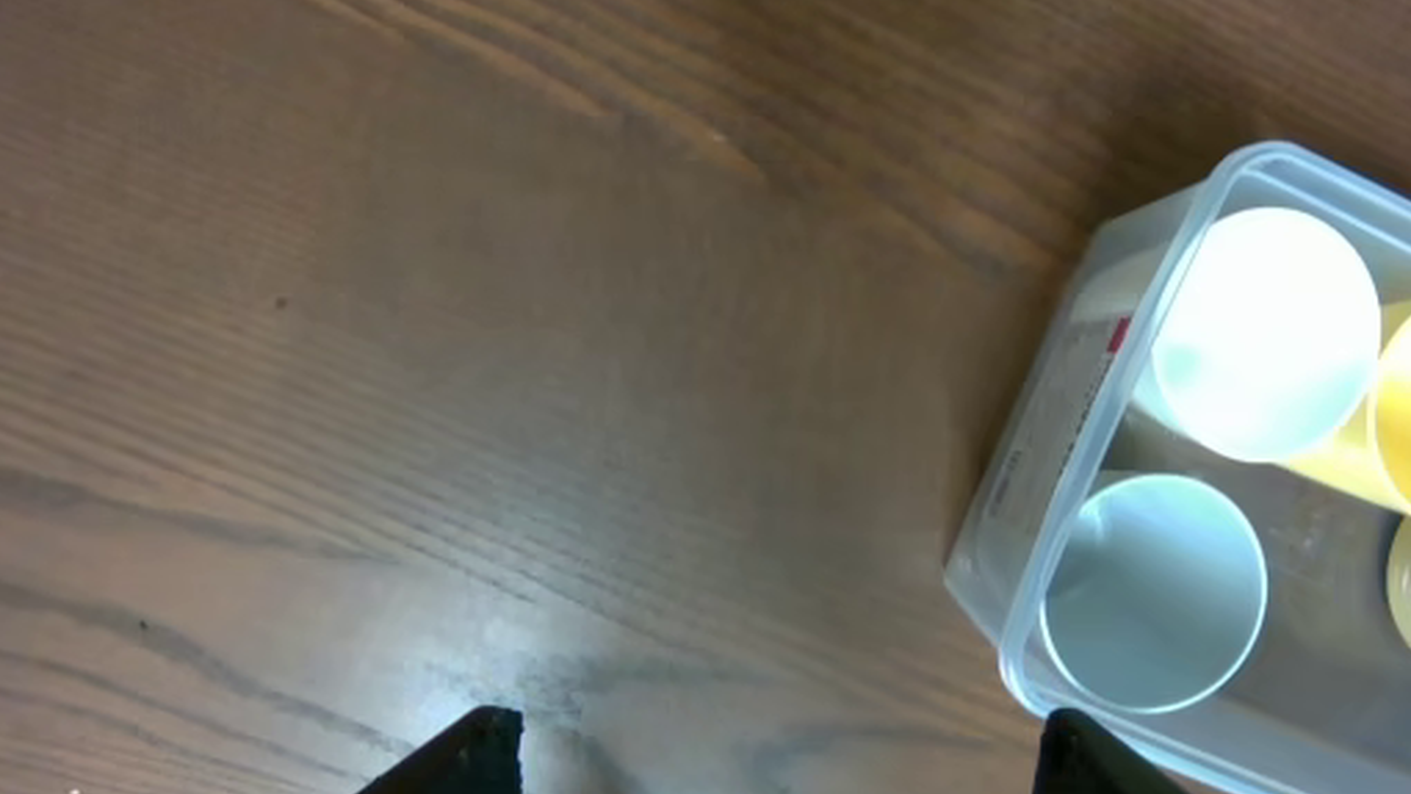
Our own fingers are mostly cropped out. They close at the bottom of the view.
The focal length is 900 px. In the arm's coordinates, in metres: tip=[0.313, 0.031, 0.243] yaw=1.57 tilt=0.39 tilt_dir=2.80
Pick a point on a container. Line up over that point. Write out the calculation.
Container: pixel (1340, 737)
Where the gripper would land: (669, 468)
Offset right in the picture ~ 0.296 m
Offset up in the picture ~ -0.123 m
Picture right, in the arm's axes = (cos(yaw), sin(yaw)) = (cos(1.57), sin(1.57)) = (0.001, 1.000)
Picture up, in the arm's axes = (-sin(yaw), cos(yaw)) = (-1.000, 0.001)
Move = offset right * picture right + offset up * picture up = 0.296 * (0.001, 1.000) + (-0.123) * (-1.000, 0.001) = (0.123, 0.296) m
Target = tip + move = (0.313, 0.031) + (0.123, 0.296) = (0.436, 0.327) m
Distance to move = sqrt(0.123**2 + 0.296**2) = 0.321 m
Already lined up (within 0.02 m)? 0.321 >= 0.02, so no
